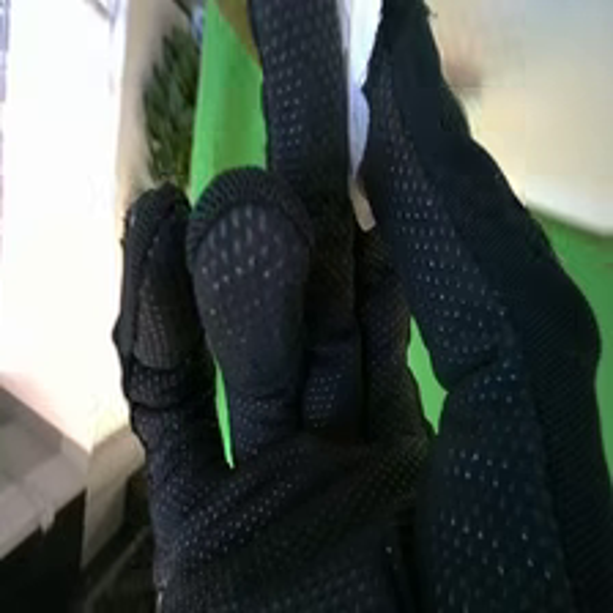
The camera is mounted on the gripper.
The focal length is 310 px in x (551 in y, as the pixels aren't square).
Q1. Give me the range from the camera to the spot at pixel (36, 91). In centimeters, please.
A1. about 215.2cm

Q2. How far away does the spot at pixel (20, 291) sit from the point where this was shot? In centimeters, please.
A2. about 227.4cm

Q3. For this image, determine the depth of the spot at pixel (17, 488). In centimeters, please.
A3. about 209.5cm

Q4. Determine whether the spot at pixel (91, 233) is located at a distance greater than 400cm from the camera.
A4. no

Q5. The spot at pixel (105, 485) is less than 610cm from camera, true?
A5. yes

